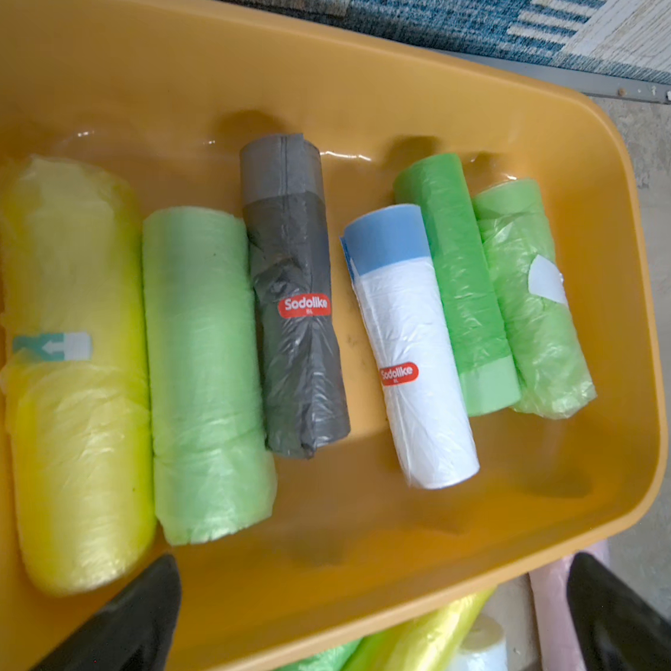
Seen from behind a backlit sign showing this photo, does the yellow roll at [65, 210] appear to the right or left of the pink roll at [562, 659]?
right

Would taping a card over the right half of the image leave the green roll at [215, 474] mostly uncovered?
yes

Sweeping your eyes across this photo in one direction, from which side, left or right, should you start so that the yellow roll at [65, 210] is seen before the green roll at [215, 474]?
left

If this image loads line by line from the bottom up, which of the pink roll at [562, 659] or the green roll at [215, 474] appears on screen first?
the pink roll

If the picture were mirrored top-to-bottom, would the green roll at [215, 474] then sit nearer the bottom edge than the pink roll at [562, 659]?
yes

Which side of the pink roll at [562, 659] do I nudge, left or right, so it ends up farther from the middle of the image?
left

